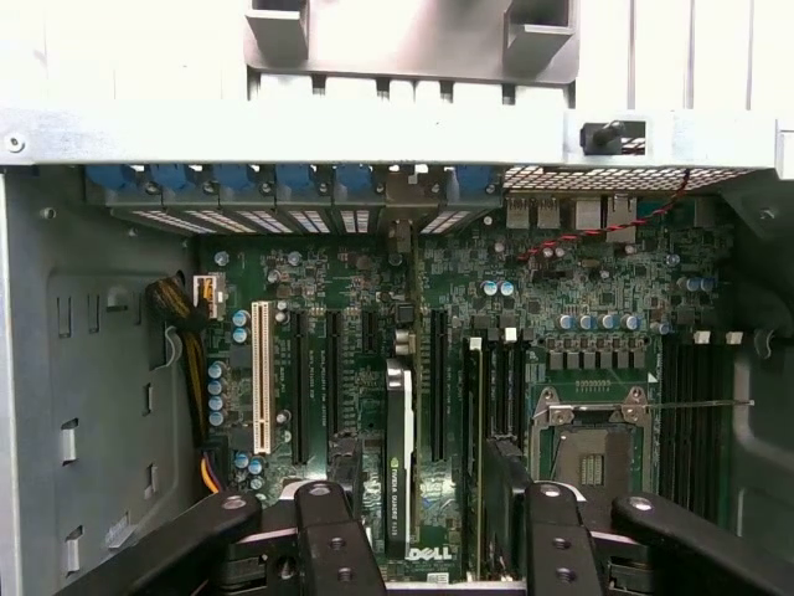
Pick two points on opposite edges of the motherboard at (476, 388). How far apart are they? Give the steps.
Physical size: about 27.5 cm
Edge pixels: (208, 420), (664, 367)
Apparent size = sqrt((664 - 208)^2 + (420 - 367)^2) = 459 px
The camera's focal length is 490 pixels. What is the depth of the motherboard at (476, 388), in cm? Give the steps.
Depth = focal length * physical size / apparent size = 490 * 27.5 / 459 = 29.4 cm
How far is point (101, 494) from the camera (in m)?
0.184
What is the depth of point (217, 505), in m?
0.098
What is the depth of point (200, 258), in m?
0.281
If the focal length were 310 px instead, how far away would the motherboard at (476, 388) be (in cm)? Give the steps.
Depth = focal length * physical size / apparent size = 310 * 27.5 / 459 = 18.6 cm
